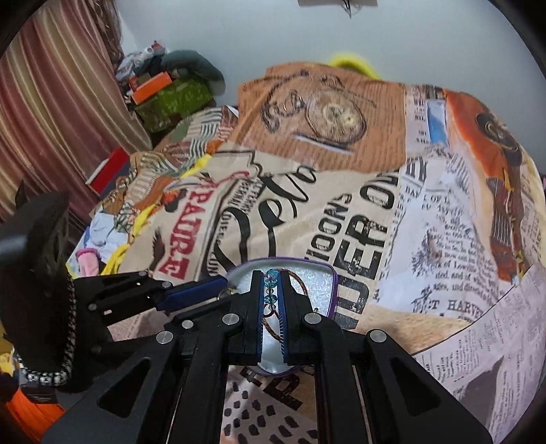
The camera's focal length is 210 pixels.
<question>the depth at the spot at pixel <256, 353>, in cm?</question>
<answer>around 6.4 centimetres</answer>
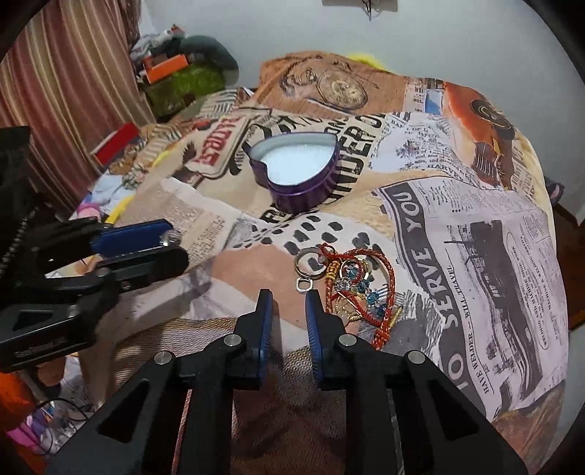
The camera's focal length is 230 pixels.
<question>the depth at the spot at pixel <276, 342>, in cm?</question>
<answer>around 11.1 centimetres</answer>
